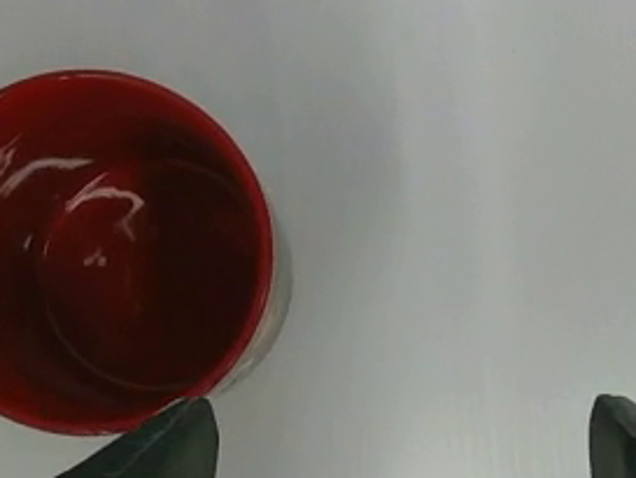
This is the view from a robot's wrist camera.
Point (238, 252) is how far from the camera?
Roughly 363 millimeters.
Compute the norm of the vector from point (408, 427) to point (599, 166).
Roughly 132 millimeters.
What's the depth of point (408, 427) in this frame?
Roughly 360 millimeters.
Is point (36, 462) more in the foreground than point (3, 171)? Reply YES or NO.
NO.
If I'm looking through this camera, how far away is point (408, 218)?
Roughly 368 millimeters.
